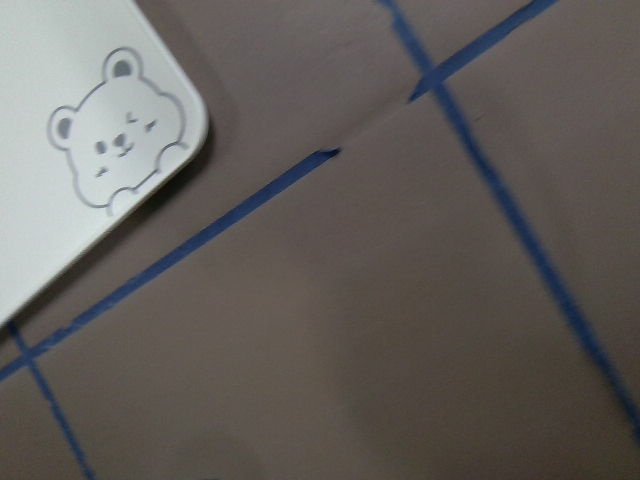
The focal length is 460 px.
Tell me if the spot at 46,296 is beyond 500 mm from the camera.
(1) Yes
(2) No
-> (2)
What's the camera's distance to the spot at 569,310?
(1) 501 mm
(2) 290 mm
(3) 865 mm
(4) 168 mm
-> (2)
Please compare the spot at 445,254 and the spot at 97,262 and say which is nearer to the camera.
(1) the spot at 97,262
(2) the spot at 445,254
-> (2)
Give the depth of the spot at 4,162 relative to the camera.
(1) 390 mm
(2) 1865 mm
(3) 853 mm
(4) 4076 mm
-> (1)
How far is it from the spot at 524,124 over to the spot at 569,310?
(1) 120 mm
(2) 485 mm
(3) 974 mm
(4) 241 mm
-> (1)
